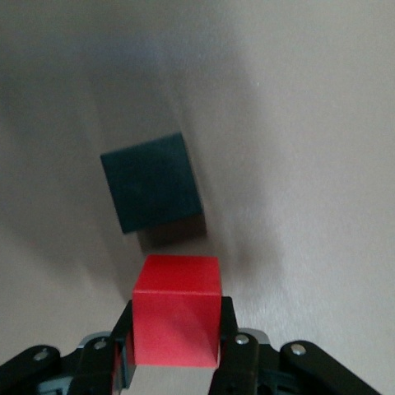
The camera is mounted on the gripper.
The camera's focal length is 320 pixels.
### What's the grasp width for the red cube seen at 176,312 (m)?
0.034 m

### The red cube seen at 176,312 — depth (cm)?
11.9 cm

